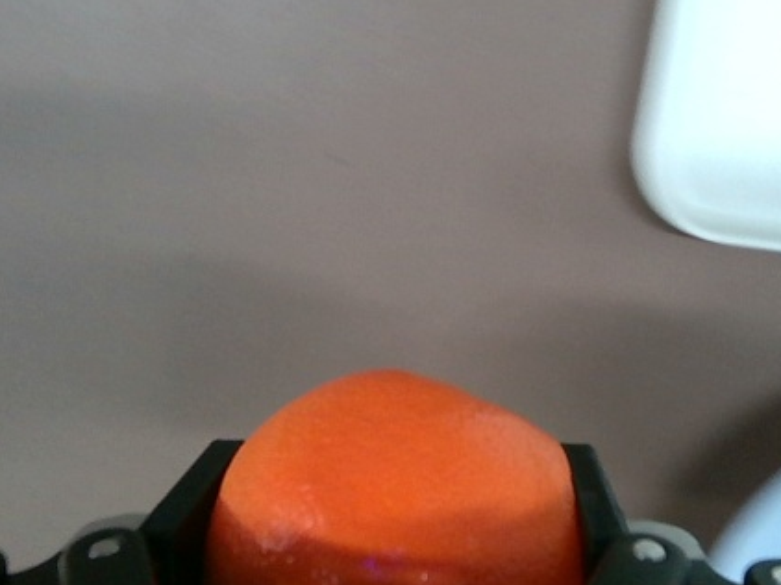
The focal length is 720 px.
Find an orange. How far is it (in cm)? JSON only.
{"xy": [393, 522], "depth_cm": 10.8}
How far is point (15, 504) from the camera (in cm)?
32.6
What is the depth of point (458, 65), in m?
0.27
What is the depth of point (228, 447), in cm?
14.9
